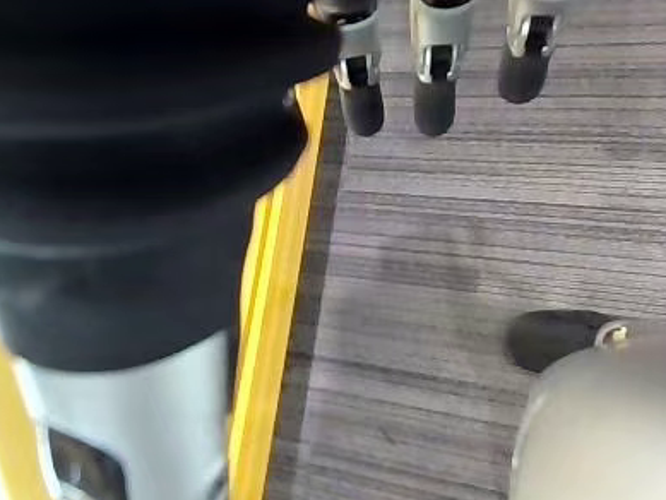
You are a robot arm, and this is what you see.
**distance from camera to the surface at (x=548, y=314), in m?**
0.571 m.

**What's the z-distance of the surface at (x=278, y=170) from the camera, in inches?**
2.6 in.

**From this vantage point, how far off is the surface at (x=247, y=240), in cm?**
6.8 cm.

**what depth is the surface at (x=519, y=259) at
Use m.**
0.594 m.

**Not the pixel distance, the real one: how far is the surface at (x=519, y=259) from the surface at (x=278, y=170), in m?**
0.570 m.

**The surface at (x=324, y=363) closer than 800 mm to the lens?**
Yes.

